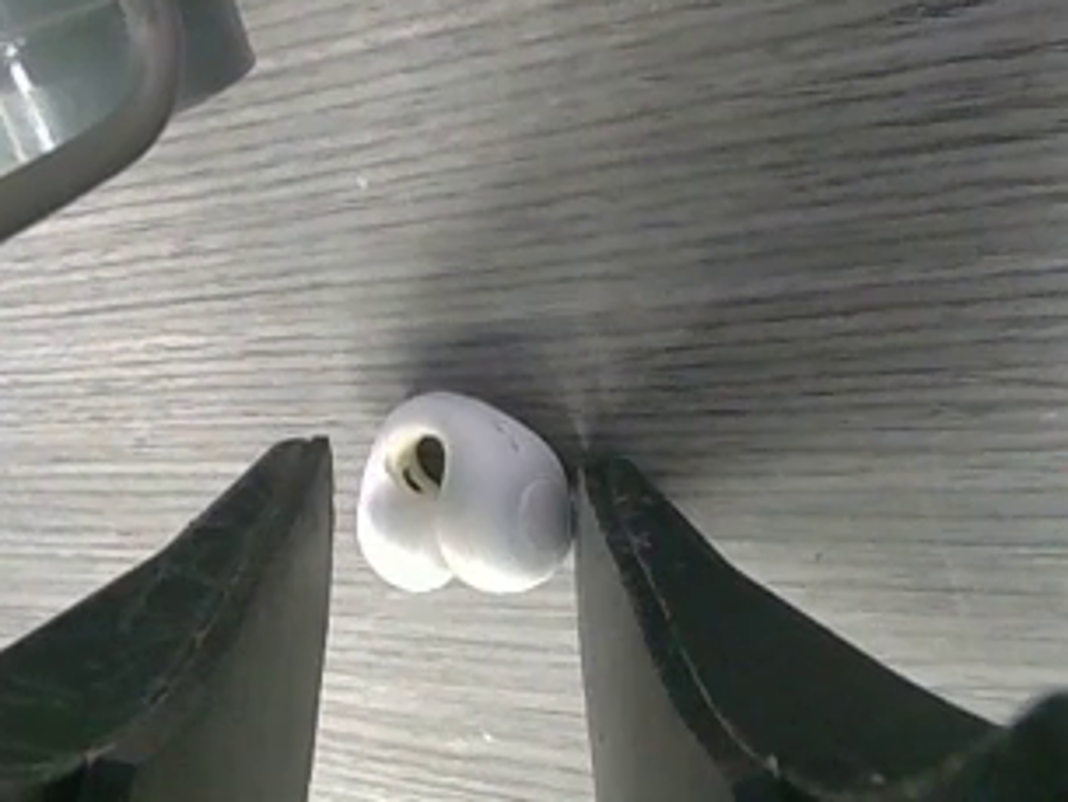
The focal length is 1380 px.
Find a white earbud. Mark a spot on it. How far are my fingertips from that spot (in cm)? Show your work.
Where the fingertips would meet: at (448, 497), depth ≈ 14.9 cm
White earbud: at (463, 499), depth ≈ 14.5 cm
Ahead = object depth − fingertip depth = 14.5 − 14.9 = -0.4 cm
Right of the fingertips ≈ 0.2 cm
Down from the fingertips ≈ 0.0 cm
Straight-line distance = √(ahead² + right² + down²) = √((-0.4)² + 0.2² + 0.0²) = 0.4 cm
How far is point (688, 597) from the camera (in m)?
0.100
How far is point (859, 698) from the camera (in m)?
0.081
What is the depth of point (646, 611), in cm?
9.7
